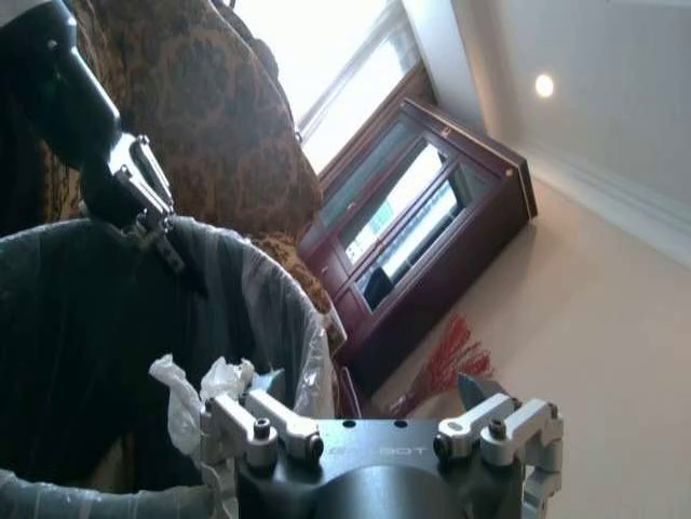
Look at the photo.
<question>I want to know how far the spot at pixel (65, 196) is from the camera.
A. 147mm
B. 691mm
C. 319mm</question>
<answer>B. 691mm</answer>
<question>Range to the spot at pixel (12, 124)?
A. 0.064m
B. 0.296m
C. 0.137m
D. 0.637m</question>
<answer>D. 0.637m</answer>
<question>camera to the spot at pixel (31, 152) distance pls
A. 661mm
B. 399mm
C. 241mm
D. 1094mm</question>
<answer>A. 661mm</answer>
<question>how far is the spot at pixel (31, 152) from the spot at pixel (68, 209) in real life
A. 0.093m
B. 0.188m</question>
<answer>A. 0.093m</answer>
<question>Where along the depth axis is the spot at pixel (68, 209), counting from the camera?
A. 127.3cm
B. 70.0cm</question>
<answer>B. 70.0cm</answer>
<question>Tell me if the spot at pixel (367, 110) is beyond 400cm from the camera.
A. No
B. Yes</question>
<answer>A. No</answer>
